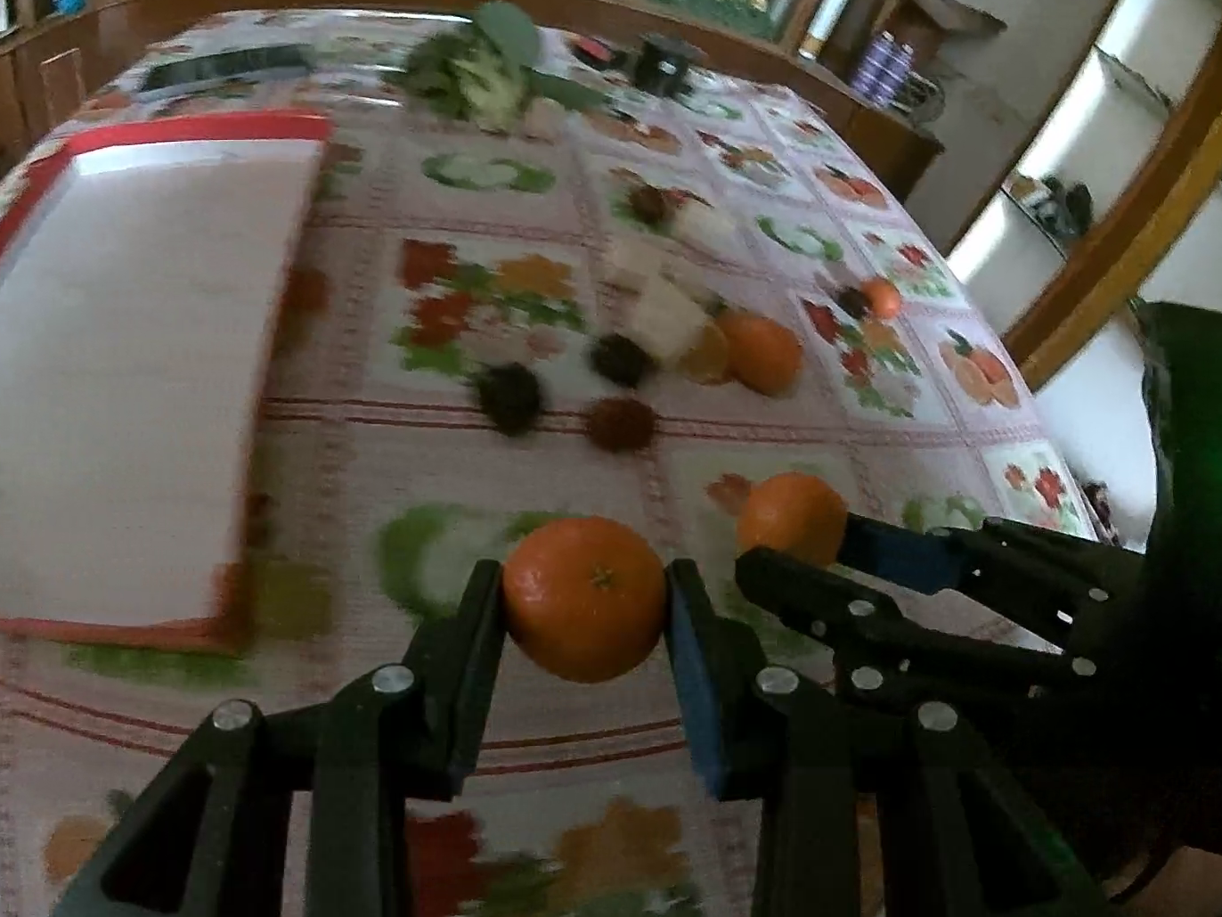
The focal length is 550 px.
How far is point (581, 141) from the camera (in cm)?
36.7
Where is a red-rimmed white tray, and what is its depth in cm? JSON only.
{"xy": [118, 364], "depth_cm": 16.4}
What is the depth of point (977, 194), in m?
1.164
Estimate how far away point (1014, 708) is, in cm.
7.3
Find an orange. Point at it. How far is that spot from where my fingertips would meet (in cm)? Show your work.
Where the fingertips would meet: at (581, 576), depth ~ 13.1 cm
Orange: at (582, 585), depth ~ 10.1 cm
Ahead = object depth - fingertip depth = 10.1 - 13.1 = -3.0 cm
Right of the fingertips ~ 0.0 cm
Down from the fingertips ~ -0.6 cm
Total distance = sqrt(ahead**2 + right**2 + down**2) = sqrt((-3.0)**2 + 0.0**2 + (-0.6)**2) = 3.1 cm
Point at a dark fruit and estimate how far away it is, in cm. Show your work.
Position in the image: (509, 392)
Edges: (501, 365), (518, 434)
Size in pixels = sqrt((518 - 501)**2 + (434 - 365)**2) = 71 px
Actual size ~ 2.6 cm
Distance = focal length * actual size / size in pixels = 550 * 2.6 / 71 = 20.1 cm
